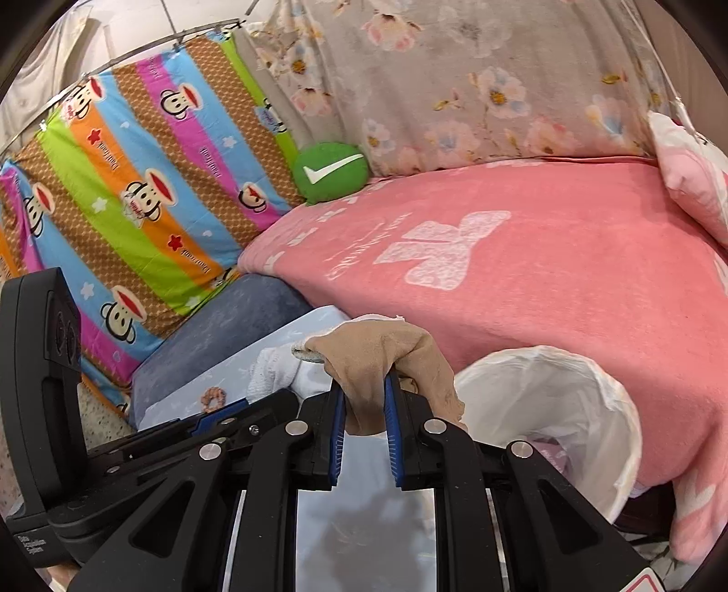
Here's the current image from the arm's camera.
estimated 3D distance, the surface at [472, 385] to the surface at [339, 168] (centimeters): 113.9
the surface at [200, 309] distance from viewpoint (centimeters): 104.5
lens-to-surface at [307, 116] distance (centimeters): 107.4
